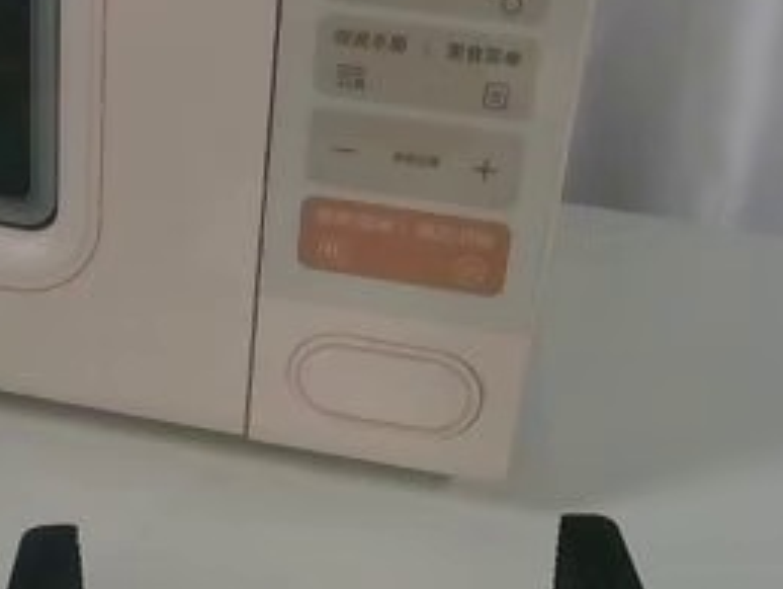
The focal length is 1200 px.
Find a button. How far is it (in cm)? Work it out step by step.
Position in the image: (368, 381)
Endpoints: (293, 369), (481, 400)
Size in the image = √((481 - 293)² + (400 - 369)²) = 191 px
Actual size ≈ 5.6 cm
Depth = focal length × actual size / size in the image = 1200 × 5.6 / 191 = 35.2 cm
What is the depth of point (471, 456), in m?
0.36
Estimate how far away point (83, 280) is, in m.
0.36
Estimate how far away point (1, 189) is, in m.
0.36
